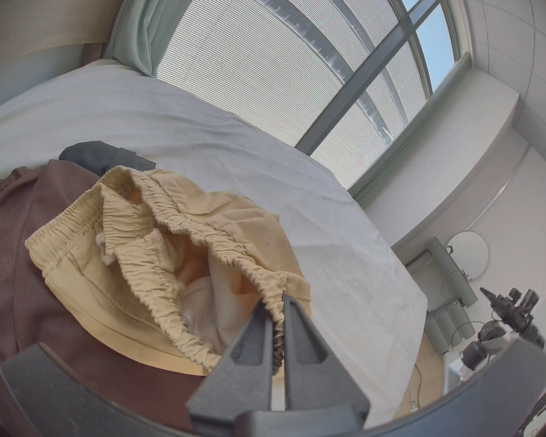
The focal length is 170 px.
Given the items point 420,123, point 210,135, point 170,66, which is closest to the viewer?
point 210,135

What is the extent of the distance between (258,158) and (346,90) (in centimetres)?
121.3

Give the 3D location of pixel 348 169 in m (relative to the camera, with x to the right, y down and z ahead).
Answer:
(0.877, -0.566, 1.868)

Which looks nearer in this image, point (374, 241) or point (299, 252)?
point (299, 252)

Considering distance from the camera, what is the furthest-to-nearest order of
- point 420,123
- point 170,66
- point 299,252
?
point 420,123, point 170,66, point 299,252

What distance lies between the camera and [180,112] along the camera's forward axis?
0.517m

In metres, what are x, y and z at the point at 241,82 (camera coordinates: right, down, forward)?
(-0.211, -0.885, 0.927)

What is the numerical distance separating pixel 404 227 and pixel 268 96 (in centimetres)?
196.5

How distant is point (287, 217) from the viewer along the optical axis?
0.472 meters

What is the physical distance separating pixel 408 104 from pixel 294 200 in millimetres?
2084

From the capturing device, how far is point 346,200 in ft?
3.831

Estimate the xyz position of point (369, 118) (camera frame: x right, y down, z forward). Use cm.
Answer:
(94.8, -97.7, 140.4)

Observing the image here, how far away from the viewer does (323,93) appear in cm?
120.7

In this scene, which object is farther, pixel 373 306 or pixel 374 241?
pixel 374 241

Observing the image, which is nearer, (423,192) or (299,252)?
(299,252)

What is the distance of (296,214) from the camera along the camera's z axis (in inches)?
20.37

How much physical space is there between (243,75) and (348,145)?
1.207 metres

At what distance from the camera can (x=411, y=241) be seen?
6.323 feet

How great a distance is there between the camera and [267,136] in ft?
3.489

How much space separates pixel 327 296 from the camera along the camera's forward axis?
35.6 cm

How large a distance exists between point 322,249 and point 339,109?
1326mm

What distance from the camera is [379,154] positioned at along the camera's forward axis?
1845 mm

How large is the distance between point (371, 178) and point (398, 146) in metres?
0.509
